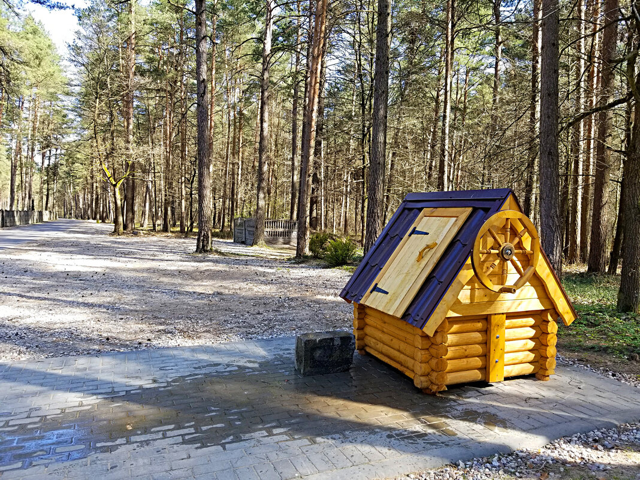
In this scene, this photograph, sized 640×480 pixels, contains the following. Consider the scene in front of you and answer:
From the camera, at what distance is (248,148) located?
41125 mm

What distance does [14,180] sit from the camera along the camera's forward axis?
139 ft

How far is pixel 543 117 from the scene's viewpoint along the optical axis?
8.72 m

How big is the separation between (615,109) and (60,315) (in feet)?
50.6

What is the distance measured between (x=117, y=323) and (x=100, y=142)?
958 inches

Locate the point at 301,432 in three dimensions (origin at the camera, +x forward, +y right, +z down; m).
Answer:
(3.72, -0.16, 1.67)

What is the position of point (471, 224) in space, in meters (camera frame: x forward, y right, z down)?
(4.68, 1.65, -0.17)

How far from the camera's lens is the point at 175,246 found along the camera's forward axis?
21875 millimetres

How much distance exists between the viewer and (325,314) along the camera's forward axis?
874cm

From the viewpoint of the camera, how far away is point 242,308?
9.03 metres

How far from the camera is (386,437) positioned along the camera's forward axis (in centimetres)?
365

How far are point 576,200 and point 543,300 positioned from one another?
553 inches

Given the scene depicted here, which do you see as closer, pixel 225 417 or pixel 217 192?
pixel 225 417

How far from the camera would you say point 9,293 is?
9703mm

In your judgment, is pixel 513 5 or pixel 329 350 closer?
pixel 329 350

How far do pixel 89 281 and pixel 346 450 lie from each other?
1030cm

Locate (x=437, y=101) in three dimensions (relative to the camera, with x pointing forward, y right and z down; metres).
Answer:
(20.31, 5.55, -6.53)

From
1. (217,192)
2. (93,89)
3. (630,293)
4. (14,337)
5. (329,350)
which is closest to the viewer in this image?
(329,350)

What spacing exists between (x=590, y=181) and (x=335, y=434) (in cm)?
1743

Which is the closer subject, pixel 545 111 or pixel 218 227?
pixel 545 111

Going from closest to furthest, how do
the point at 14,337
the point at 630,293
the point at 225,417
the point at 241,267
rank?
the point at 225,417 < the point at 14,337 < the point at 630,293 < the point at 241,267

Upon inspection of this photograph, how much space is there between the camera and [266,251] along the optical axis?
21.2 meters

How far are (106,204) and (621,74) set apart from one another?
2340 inches
